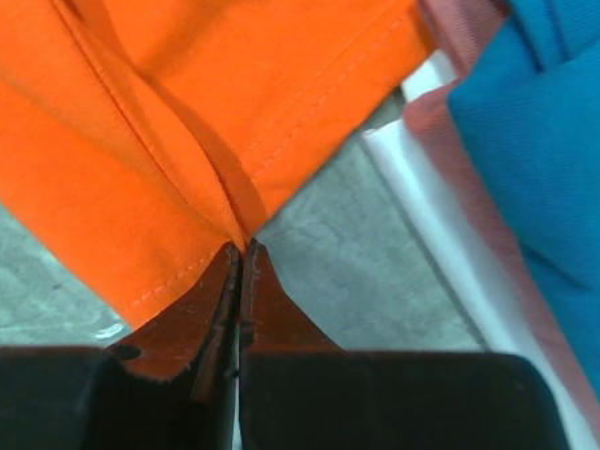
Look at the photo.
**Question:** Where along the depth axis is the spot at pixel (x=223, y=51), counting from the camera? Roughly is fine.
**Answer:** 13 centimeters.

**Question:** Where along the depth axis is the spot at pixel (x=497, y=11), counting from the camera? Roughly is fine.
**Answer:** 12 centimeters.

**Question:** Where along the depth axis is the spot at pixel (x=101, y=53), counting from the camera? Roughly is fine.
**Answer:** 13 centimeters.

